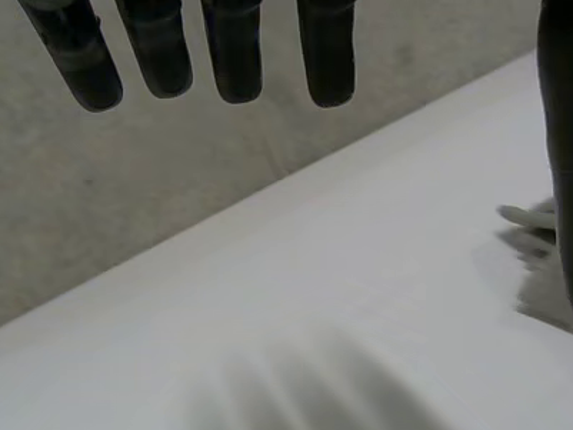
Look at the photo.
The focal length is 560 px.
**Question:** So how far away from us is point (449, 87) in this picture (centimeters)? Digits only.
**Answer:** 76.3

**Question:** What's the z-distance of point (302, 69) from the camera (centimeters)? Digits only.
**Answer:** 70.1

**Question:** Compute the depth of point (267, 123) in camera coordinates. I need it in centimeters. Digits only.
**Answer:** 69.9

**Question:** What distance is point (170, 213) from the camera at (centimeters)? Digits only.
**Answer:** 68.1

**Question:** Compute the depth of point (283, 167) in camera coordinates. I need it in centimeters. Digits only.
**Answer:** 71.2

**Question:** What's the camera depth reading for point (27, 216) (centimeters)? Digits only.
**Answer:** 63.6

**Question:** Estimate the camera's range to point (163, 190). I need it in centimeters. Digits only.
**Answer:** 67.4

